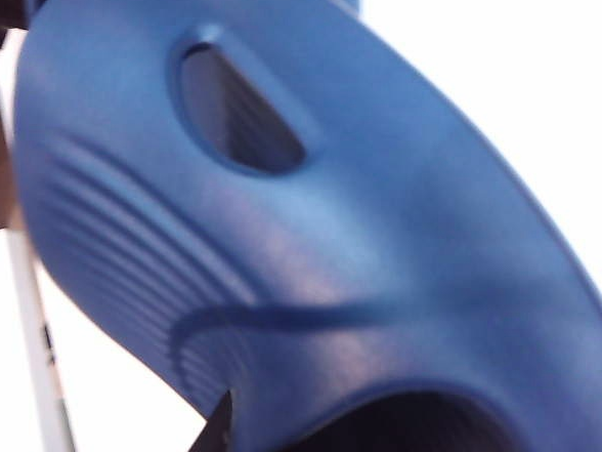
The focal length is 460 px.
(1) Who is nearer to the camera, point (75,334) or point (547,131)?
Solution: point (547,131)
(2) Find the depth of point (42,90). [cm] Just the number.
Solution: 9.2
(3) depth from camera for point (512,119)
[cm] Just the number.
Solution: 15.4
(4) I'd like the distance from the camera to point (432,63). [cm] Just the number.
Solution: 17.8
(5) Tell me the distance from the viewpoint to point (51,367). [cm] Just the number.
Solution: 44.4
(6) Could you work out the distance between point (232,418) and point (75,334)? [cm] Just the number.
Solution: 30.6
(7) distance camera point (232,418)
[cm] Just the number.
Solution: 8.5
